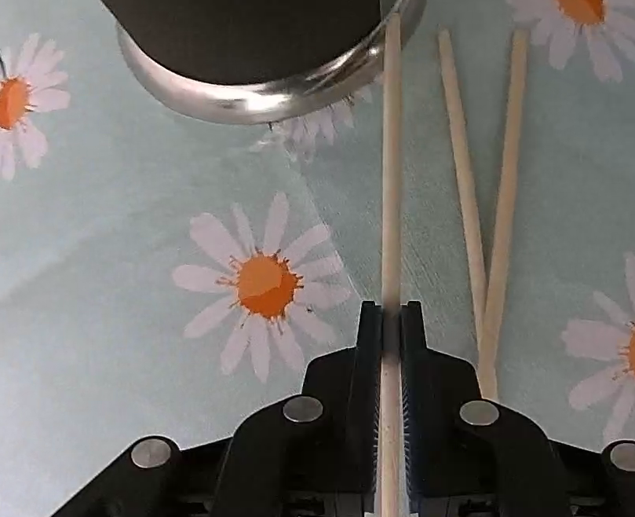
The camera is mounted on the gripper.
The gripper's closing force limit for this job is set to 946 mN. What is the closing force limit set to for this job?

The closing force limit is set to 946 mN.

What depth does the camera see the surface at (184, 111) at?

6.2 inches

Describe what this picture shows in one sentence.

A black gripper holds a thin wooden stick upright in the view, with two more sticks lying to its right on a pale green daisy-patterned cloth and a dark object with a shiny metal rim at the top.

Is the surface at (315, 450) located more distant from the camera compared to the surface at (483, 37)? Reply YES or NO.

NO

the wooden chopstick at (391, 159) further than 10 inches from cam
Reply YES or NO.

NO

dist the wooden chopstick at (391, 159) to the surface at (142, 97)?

3.6 inches

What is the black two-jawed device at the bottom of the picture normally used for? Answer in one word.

Gripping

